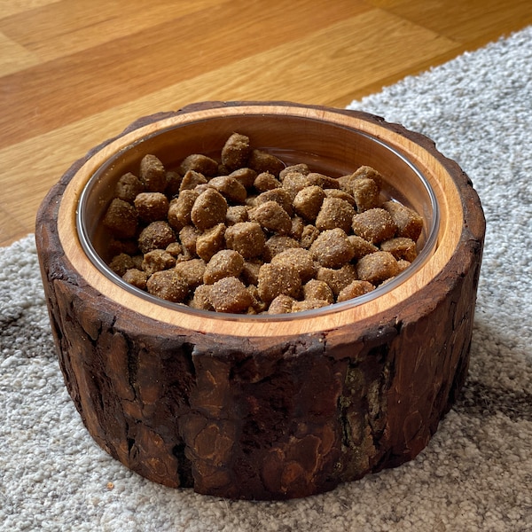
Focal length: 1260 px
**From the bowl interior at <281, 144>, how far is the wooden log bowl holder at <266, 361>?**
0.173 m

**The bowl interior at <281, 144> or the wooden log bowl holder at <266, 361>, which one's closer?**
the wooden log bowl holder

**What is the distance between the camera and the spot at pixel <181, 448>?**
0.558 m

